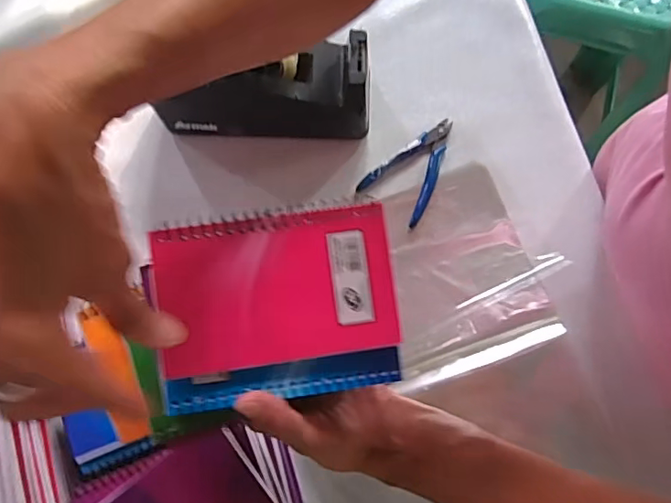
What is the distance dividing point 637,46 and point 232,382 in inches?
35.08

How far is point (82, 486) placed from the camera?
38.6 centimetres

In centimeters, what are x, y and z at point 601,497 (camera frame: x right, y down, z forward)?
(15.2, 14.0, 30.2)

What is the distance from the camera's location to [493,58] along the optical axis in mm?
561

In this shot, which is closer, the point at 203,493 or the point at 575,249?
the point at 203,493

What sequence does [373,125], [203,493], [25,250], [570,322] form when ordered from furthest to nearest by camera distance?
[373,125] → [570,322] → [203,493] → [25,250]

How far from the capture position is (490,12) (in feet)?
1.857

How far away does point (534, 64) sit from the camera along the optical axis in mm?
556

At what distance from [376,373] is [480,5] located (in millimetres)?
447

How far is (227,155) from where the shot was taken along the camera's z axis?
1.732 ft

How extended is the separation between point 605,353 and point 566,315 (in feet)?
0.156

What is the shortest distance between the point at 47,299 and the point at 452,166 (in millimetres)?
422

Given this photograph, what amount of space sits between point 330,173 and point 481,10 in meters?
0.242

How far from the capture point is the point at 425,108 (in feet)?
1.800

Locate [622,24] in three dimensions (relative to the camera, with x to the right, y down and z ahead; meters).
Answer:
(0.462, -0.366, 0.848)

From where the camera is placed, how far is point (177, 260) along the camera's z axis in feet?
0.940

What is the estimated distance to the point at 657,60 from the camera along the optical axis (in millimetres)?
856

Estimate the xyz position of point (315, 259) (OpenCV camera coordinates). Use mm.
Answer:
(-11, 4, 293)

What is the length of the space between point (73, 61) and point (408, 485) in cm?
29.2

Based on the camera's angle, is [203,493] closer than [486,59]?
Yes

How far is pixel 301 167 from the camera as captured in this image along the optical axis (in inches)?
21.29

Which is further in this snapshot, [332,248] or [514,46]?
[514,46]

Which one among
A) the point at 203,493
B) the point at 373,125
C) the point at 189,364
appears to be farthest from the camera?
the point at 373,125
